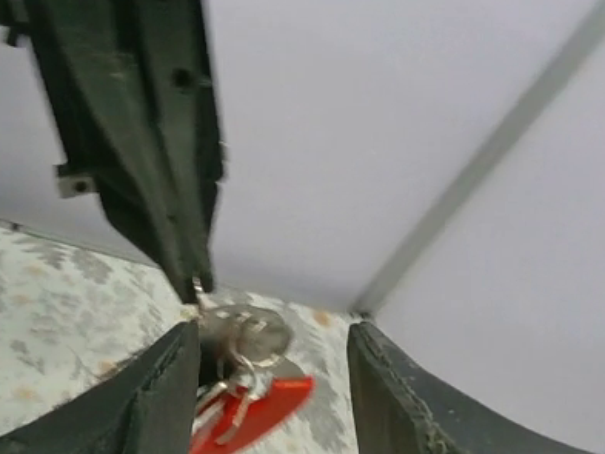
**I'd like the distance from the camera to the point at <177, 393>. I need it in centimetres.**
11.9

**the depth at the point at <424, 76>? I need it in centimetres.**
89.7

**Estimate the distance that separates the point at <113, 120> and the point at <590, 159>. I need it in centimetres.**
81.4

**Checking: how far is the point at <381, 288> from my camera right now? I need it in centimetres.**
113.8

**Which is the more distant of the point at <590, 159> and the point at <113, 120>?**
point at <590, 159>

**How far off is the point at <564, 283> from the point at <177, 393>? I need it in centimetres.**
83.1

**For this image, determine the depth of the point at <396, 16>. I need it in centimetres.**
82.9

